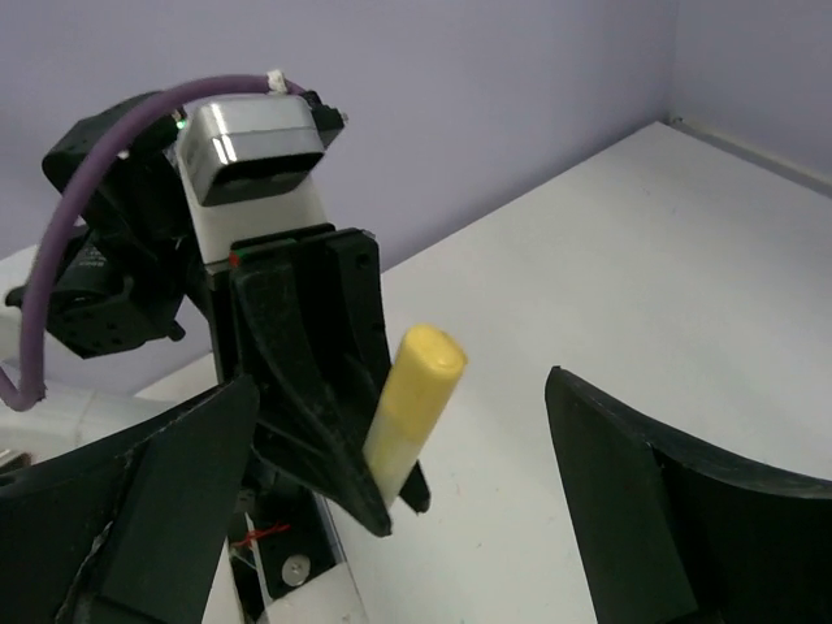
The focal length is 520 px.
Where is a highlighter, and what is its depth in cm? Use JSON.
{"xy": [415, 404], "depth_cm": 17.7}
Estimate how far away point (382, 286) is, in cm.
75.4
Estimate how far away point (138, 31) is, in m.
0.49
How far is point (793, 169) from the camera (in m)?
0.68
